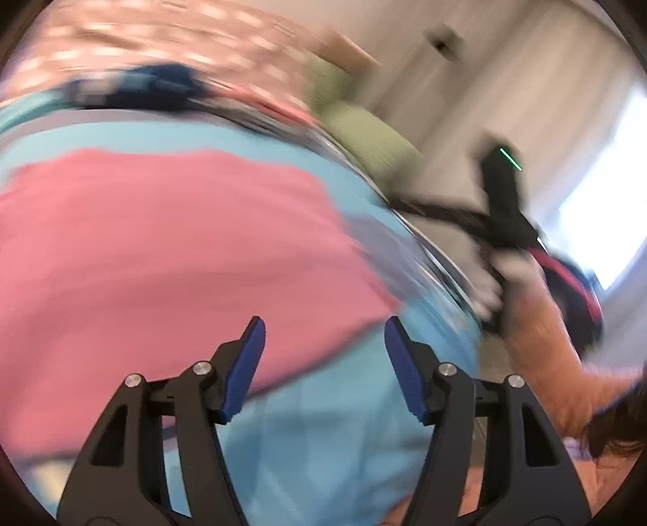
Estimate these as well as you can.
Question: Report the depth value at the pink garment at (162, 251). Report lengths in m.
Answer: 0.164 metres

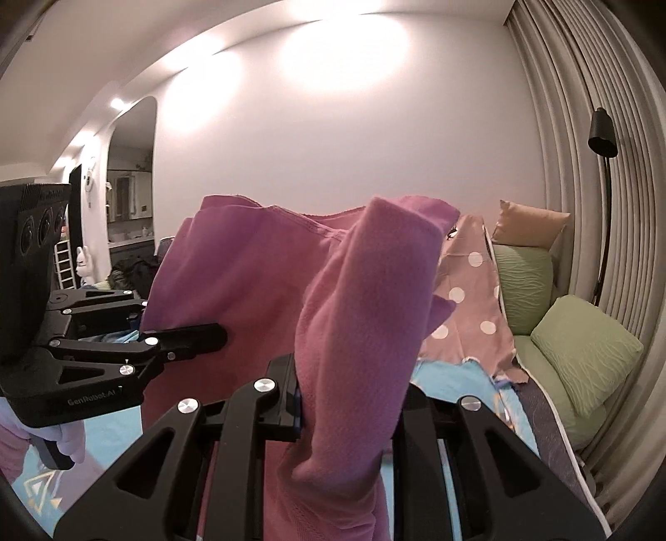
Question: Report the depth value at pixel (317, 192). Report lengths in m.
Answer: 1.328 metres

